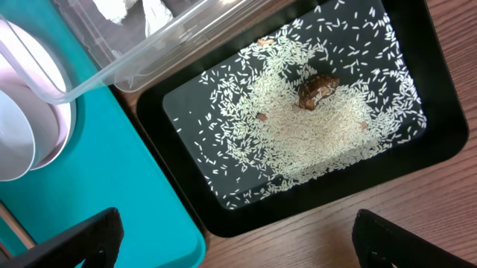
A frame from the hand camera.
<question>How far apart are the fingertips and the black tray at (x=440, y=142) in centimetres? Tell me briefly.</question>
<answer>24.6 cm.</answer>
<question>Distance between end-effector fingertips and the bowl at (x=35, y=108) in centimetres? Tell me briefly.</question>
<answer>The fingertips are 29.2 cm from the bowl at (x=35, y=108).</answer>
